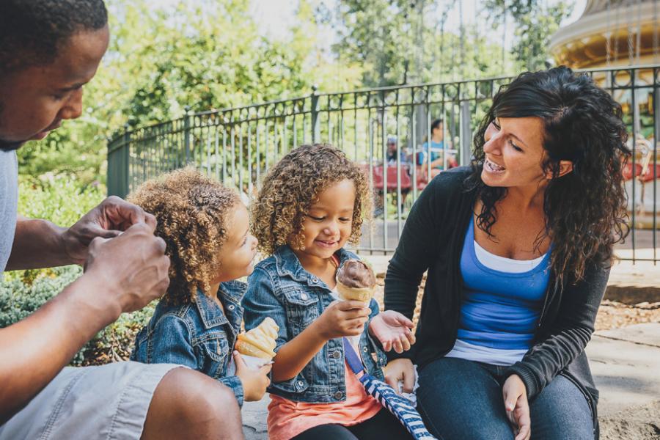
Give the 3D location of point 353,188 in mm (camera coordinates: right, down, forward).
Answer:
(92, -123, 2525)

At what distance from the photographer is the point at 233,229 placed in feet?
7.06

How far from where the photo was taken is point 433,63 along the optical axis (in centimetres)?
3284

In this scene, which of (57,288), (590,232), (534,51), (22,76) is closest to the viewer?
(22,76)

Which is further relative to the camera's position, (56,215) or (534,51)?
(534,51)

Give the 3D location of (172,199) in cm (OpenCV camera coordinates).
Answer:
(-50, -6, 208)

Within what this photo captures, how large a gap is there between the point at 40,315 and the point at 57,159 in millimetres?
14552

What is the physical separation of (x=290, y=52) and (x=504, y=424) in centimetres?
1052

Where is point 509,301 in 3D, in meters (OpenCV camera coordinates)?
(0.68, 0.31, 2.48)

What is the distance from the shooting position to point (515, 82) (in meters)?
2.45

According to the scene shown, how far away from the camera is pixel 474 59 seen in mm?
36750

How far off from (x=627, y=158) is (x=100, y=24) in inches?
77.3

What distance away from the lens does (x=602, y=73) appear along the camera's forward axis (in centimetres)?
917

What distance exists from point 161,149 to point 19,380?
30.4 ft

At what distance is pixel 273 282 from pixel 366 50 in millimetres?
33250

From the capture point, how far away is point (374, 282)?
2150mm

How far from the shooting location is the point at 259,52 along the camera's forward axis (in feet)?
39.0

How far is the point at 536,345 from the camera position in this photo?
7.85 feet

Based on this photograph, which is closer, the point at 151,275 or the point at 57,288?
the point at 151,275

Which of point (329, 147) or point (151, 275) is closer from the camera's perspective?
point (151, 275)

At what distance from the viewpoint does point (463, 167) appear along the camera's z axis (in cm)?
275

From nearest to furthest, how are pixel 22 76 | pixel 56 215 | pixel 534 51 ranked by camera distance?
pixel 22 76
pixel 56 215
pixel 534 51

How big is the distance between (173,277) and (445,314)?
107cm
